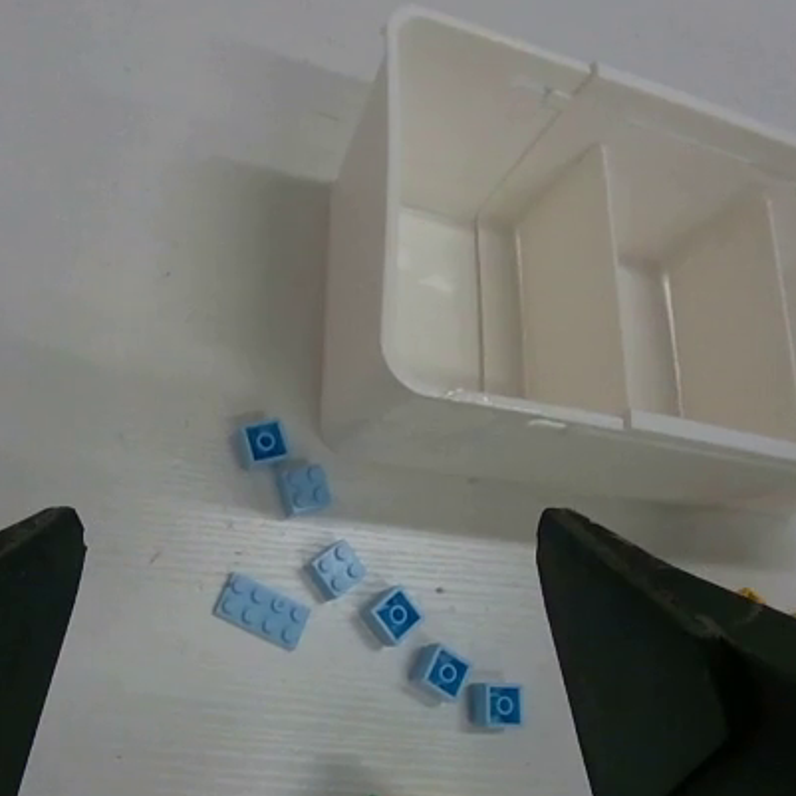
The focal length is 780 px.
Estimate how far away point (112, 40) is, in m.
0.318
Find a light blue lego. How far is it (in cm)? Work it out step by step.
Location: (392, 616)
Edge pixels: (373, 632), (412, 601)
Size in the image = √((412 − 373)² + (632 − 601)²) = 50 px
True size ≈ 1.9 cm
Distance from the camera = focal length × true size / size in the image = 780 × 1.9 / 50 = 29.6 cm
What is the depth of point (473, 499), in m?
0.320
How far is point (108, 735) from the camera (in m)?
0.246
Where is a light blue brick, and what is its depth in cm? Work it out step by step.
Location: (302, 483)
Edge pixels: (298, 465), (309, 512)
Size in the image = √((309 − 298)² + (512 − 465)²) = 48 px
True size ≈ 1.7 cm
Distance from the camera = focal length × true size / size in the image = 780 × 1.7 / 48 = 27.6 cm
